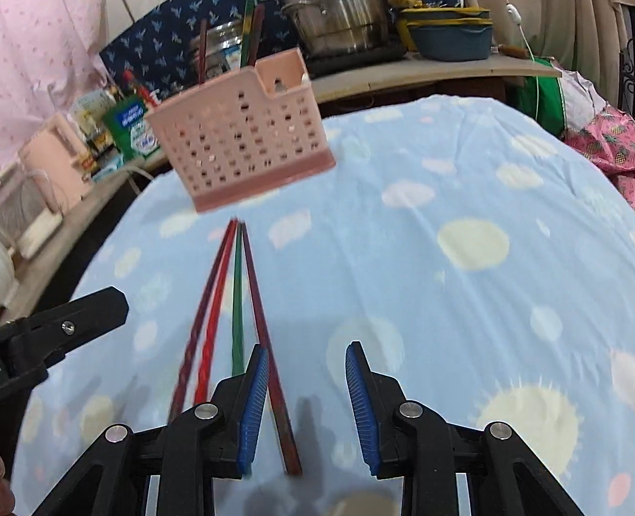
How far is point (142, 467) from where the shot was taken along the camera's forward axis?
2.23 inches

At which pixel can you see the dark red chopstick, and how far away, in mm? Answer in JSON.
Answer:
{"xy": [275, 390], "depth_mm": 166}

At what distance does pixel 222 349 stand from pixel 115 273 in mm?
231

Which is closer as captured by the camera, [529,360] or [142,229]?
[529,360]

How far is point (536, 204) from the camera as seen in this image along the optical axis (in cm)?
21.1

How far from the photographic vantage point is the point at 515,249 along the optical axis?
18.6 cm

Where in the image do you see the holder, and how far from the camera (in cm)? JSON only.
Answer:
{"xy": [241, 140], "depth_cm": 31.1}

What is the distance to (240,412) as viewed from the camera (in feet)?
0.251

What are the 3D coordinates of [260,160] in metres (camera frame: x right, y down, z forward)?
(-0.064, -0.112, 0.331)

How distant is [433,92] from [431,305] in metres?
0.610

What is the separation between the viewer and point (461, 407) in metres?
0.130

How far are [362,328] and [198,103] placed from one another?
0.273 metres

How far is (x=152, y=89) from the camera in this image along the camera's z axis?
1.049 meters

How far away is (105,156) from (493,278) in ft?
3.529

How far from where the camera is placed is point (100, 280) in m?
0.329

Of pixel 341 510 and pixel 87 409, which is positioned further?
pixel 87 409

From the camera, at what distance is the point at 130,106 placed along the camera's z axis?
607 millimetres

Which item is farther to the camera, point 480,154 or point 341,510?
point 480,154

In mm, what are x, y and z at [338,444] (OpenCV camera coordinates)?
(11, 96, 136)
